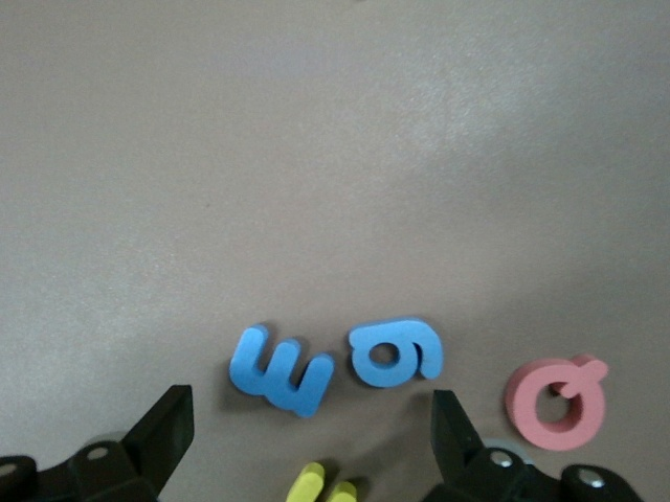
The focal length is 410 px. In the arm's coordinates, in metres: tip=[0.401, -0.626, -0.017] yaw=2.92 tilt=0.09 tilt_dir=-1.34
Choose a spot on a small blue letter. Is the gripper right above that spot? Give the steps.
Small blue letter: at (270, 384)
Where the gripper would land: (312, 408)
Error right in the picture ≈ -0.013 m
Error up in the picture ≈ 0.014 m
Picture right, in the arm's axes = (cos(yaw), sin(yaw)) = (cos(2.92), sin(2.92)) = (-0.976, 0.220)
Picture up, in the arm's axes = (-sin(yaw), cos(yaw)) = (-0.220, -0.976)
Move = error right · picture right + error up · picture up = -0.013 · (-0.976, 0.220) + 0.014 · (-0.220, -0.976) = (0.010, -0.017) m
Target = tip + move = (0.401, -0.626) + (0.010, -0.017) = (0.411, -0.643) m
Distance to move = √(0.010² + (-0.017)²) = 0.01972 m
Lined up (within 0.02 m)? 0.01972 < 0.02, so yes
